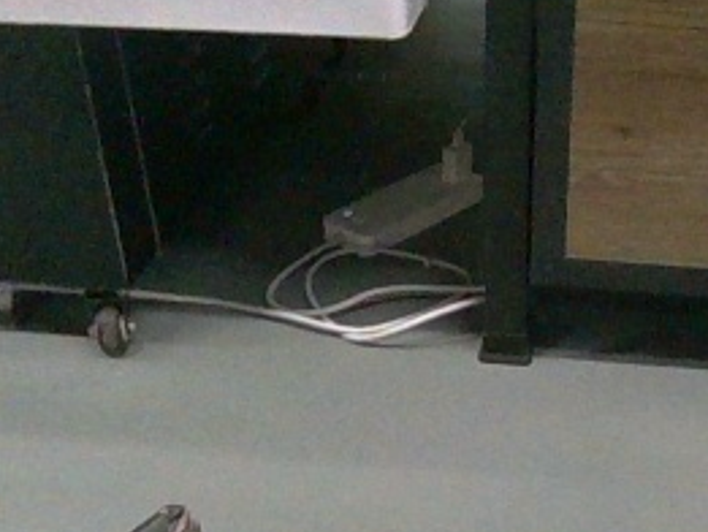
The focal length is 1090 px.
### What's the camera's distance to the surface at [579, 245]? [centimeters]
Roughly 96.5 centimeters.

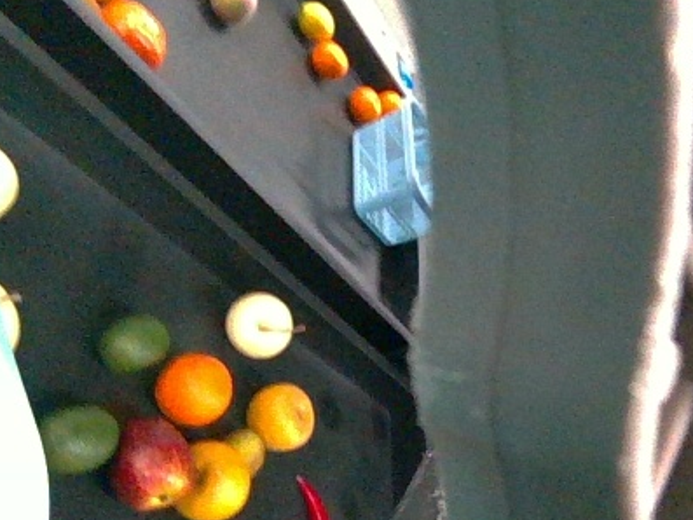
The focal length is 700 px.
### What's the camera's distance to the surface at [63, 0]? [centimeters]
Roughly 74.0 centimeters.

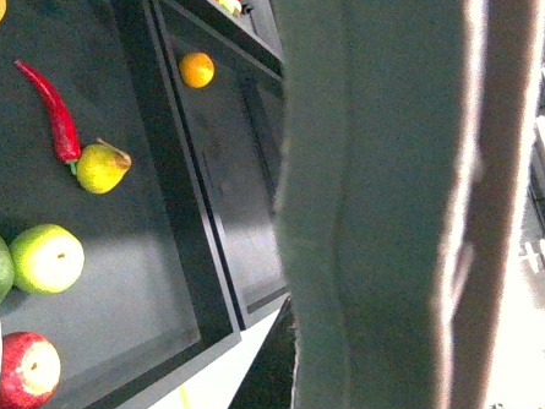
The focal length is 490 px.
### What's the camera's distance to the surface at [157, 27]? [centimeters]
Roughly 99.0 centimeters.

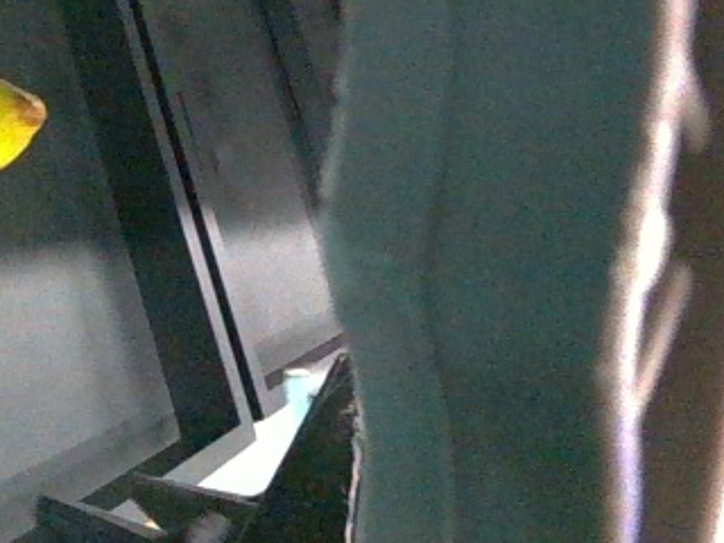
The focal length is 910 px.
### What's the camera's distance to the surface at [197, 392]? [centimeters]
Roughly 87.6 centimeters.

